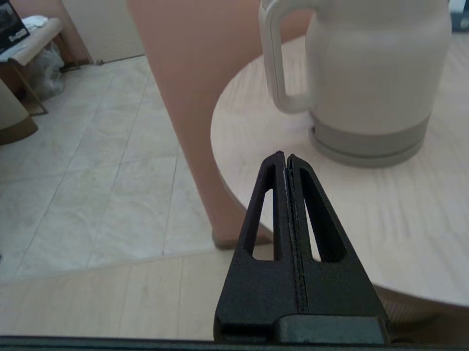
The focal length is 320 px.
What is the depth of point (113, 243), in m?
1.313
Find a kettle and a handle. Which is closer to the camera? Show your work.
Kettle: at (377, 42), depth ≈ 28.5 cm
Handle: at (288, 104), depth ≈ 35.8 cm
Compare the depths: 28.5 < 35.8
Closer: kettle
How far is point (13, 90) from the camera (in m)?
2.046
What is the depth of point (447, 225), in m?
0.310
